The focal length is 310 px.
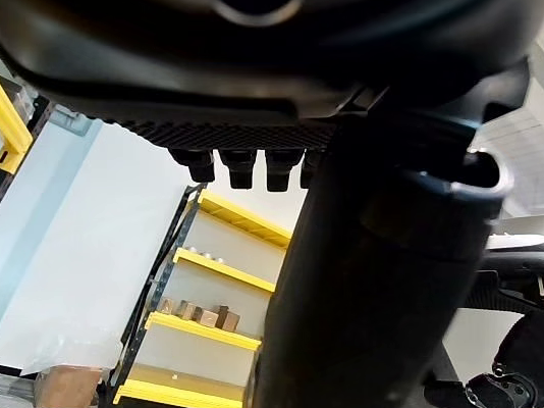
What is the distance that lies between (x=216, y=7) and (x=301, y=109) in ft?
0.08

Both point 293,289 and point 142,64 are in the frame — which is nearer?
point 142,64

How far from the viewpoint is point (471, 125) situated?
0.06 metres

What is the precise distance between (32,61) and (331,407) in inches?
4.01

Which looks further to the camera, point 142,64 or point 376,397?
point 376,397

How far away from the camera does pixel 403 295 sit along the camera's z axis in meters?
0.07

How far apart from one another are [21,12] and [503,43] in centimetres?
8.2

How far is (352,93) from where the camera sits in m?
0.06

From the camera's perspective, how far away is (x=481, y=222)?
66mm

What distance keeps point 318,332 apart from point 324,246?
2.2 cm

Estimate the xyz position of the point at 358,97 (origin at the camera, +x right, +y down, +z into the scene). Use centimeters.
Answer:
(1.7, -2.1, 6.2)

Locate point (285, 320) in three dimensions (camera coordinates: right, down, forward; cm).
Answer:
(0.3, 3.2, 8.4)

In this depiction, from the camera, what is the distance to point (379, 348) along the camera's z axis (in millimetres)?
73

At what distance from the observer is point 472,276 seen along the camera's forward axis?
2.82 inches

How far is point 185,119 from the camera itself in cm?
6.6

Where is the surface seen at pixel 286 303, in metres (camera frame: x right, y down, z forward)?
(0.004, 0.028, 0.085)

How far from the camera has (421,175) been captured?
0.06 m

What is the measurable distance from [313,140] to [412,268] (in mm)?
36

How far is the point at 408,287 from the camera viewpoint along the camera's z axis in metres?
0.07

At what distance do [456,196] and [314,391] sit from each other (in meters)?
0.06
